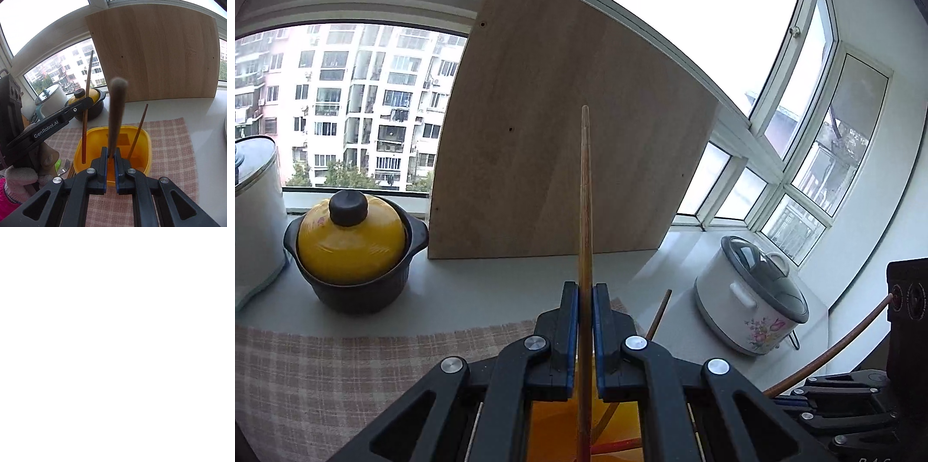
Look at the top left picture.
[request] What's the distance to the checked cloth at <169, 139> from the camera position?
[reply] ~30.9 centimeters
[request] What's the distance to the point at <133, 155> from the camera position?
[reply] ~28.9 centimeters
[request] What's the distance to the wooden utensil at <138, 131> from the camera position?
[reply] ~19.7 centimeters
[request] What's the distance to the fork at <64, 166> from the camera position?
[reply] ~32.8 centimeters
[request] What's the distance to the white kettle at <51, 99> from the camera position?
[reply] ~44.9 centimeters
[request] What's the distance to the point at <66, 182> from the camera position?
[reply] ~6.2 centimeters
